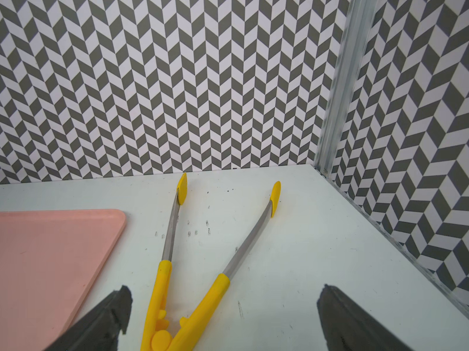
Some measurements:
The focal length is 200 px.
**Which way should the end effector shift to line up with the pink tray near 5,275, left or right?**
left

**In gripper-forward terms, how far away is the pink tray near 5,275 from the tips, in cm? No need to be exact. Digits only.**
11

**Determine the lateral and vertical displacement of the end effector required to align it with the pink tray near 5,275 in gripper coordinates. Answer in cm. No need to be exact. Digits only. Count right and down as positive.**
(-26, 13)

